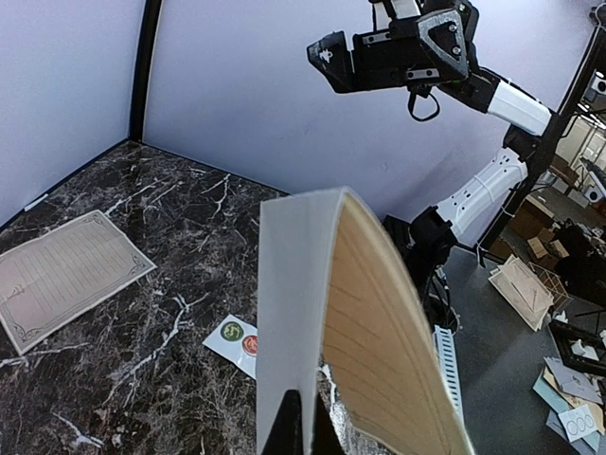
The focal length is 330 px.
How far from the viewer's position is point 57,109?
1.608ft

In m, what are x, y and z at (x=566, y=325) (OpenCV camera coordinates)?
(0.732, 0.259, 0.635)

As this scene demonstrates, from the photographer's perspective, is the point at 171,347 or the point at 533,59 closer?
the point at 171,347

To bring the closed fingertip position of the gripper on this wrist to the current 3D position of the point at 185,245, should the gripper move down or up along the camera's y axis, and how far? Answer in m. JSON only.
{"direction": "up", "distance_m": 0.027}

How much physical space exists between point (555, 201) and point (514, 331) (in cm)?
400.6

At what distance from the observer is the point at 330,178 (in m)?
0.801

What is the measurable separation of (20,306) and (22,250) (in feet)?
0.374

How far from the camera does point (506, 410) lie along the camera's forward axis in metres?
0.423

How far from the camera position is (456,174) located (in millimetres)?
723

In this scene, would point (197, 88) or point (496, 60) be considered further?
point (197, 88)

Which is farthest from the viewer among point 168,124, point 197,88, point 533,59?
point 168,124

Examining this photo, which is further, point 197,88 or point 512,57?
point 197,88

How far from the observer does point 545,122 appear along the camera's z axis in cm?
42.0

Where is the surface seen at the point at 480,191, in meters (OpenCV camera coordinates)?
(0.336, -0.069, 0.522)

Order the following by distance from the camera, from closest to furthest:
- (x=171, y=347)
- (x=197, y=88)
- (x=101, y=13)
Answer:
(x=171, y=347) → (x=101, y=13) → (x=197, y=88)

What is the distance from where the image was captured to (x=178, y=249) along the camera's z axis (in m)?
0.523

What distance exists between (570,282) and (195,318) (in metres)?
3.704

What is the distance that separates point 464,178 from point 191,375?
724 mm

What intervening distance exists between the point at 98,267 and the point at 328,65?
42.4cm

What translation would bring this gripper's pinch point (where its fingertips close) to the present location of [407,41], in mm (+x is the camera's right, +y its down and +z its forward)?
(109, -239, 179)

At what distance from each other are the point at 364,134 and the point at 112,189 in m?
0.565

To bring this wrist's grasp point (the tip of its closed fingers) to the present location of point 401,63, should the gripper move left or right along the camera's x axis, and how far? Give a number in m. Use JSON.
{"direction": "right", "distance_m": 0.105}

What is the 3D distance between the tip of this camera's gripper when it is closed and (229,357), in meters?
0.335

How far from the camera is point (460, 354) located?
51.0 centimetres

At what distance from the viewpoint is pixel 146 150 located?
2.424ft

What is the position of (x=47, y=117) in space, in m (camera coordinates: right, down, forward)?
(-0.473, -0.214, 0.472)

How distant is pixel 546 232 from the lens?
9.478 feet
